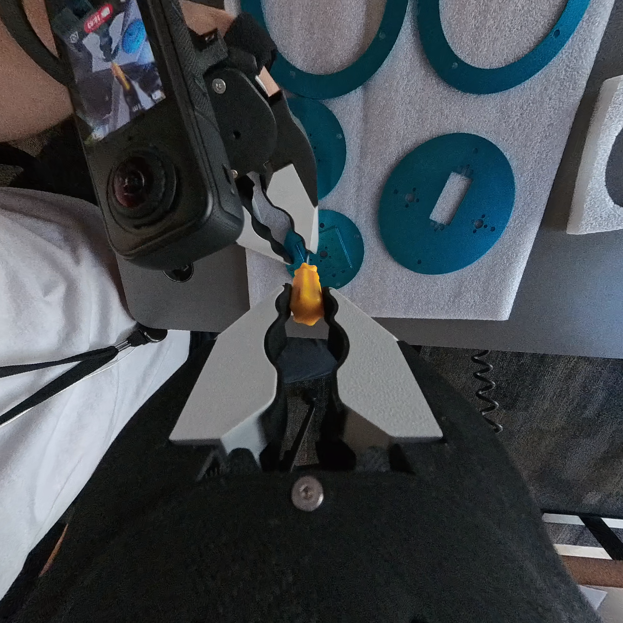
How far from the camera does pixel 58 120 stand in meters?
0.218

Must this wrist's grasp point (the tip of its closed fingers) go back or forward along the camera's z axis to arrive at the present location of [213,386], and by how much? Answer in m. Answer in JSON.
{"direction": "back", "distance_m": 0.076}

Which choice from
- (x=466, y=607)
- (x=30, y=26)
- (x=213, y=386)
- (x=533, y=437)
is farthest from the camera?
(x=533, y=437)

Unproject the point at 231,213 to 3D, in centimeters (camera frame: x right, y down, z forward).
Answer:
(-2.6, -3.1, 8.4)

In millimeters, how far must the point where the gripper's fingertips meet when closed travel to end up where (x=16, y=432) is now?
262

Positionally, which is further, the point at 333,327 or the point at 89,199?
the point at 89,199

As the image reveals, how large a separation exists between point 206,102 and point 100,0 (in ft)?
0.110

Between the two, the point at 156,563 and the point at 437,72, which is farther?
the point at 437,72

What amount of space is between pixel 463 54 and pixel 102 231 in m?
0.391

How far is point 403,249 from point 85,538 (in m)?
0.267

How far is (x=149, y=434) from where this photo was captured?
0.064 meters

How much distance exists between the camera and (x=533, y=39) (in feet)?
0.637

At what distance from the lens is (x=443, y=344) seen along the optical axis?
0.984 feet

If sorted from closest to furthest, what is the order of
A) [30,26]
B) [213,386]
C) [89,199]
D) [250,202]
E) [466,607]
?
[466,607]
[213,386]
[30,26]
[250,202]
[89,199]

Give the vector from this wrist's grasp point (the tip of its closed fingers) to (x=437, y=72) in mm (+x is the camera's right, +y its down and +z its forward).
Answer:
(99, -172, 49)

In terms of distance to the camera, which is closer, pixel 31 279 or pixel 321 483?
pixel 321 483

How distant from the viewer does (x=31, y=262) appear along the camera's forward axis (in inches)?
9.47

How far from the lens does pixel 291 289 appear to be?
0.139 metres

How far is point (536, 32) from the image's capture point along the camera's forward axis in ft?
0.632

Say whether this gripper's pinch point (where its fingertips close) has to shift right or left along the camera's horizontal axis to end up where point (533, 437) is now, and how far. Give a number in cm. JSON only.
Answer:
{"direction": "right", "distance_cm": 106.8}

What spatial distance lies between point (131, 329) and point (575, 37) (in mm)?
476

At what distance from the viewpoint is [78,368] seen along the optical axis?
243 millimetres

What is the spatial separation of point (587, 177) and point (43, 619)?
366 mm

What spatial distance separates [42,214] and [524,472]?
198.4 cm

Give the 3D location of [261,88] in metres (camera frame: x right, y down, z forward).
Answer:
(-0.025, -0.111, 0.131)

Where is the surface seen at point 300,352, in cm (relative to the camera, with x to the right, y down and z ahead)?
(-2.1, 7.6, 48.5)

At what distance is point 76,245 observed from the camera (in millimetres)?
276
